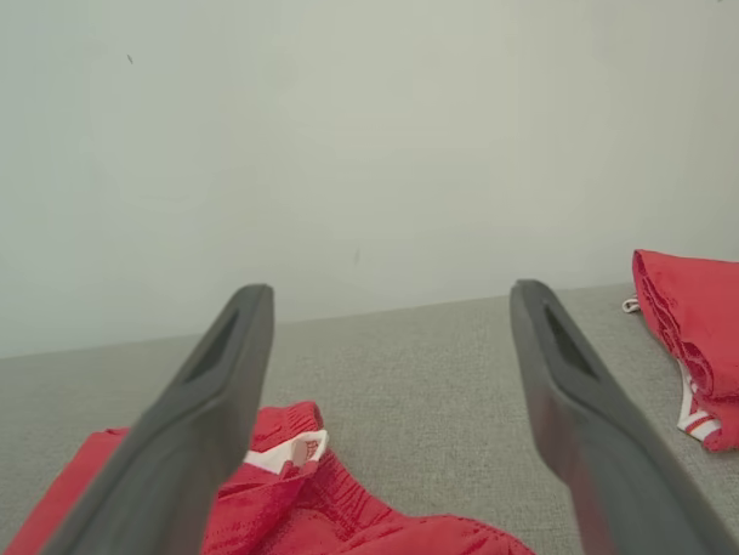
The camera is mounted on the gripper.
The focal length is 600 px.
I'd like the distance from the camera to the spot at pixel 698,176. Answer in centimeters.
56.3
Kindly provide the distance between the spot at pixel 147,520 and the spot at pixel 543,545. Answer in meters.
0.222
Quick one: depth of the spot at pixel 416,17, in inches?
22.0
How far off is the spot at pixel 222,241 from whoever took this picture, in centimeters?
67.6
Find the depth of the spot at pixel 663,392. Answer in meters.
0.316
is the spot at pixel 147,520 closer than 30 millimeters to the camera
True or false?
false
